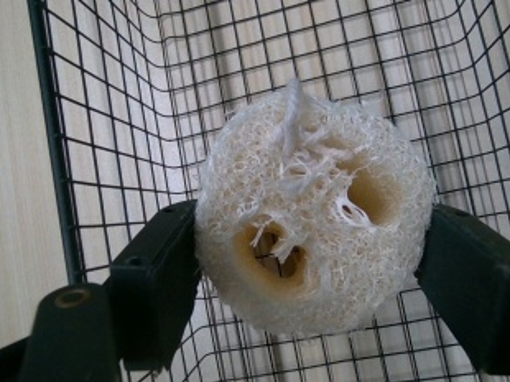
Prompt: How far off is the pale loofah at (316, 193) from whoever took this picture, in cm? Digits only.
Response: 8.2

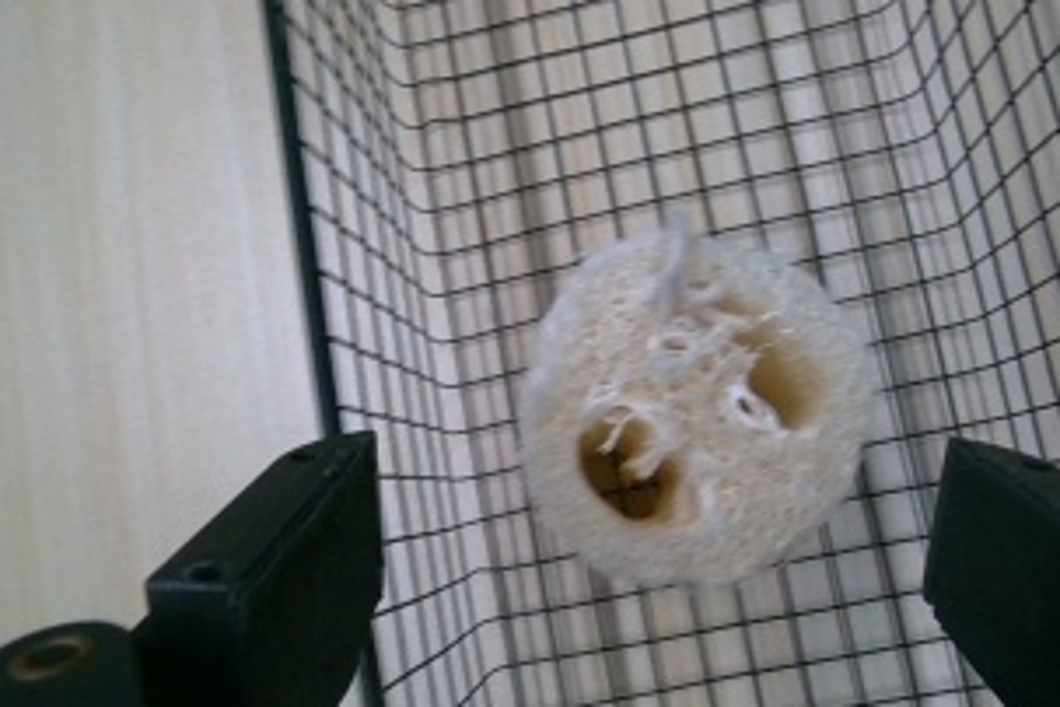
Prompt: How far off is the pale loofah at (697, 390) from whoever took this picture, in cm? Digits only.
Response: 12.9

